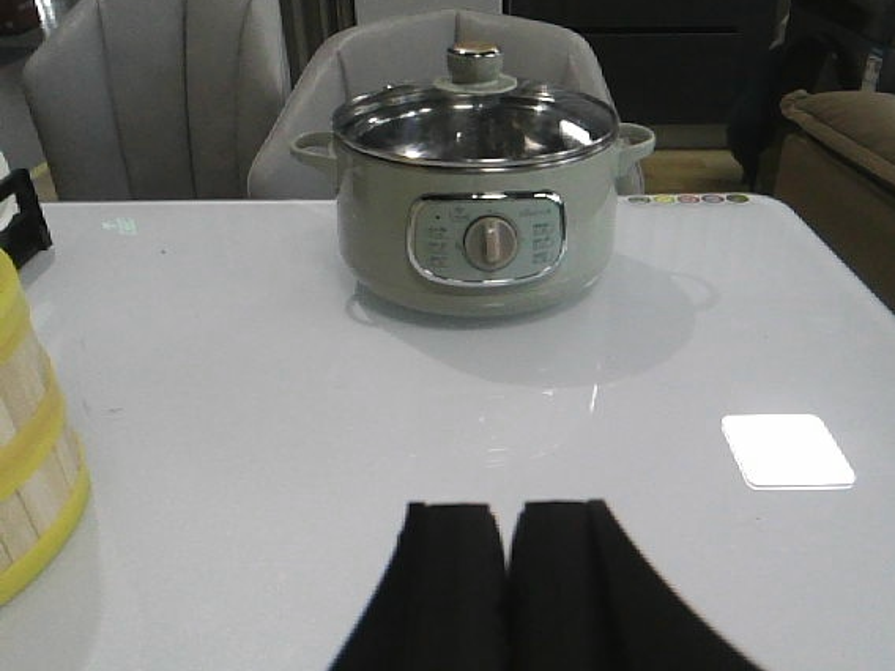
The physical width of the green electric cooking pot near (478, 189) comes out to 26 centimetres.
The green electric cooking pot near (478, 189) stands 18 centimetres high.
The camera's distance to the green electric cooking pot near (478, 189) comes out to 57 centimetres.
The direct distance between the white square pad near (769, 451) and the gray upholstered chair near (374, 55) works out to 72 centimetres.
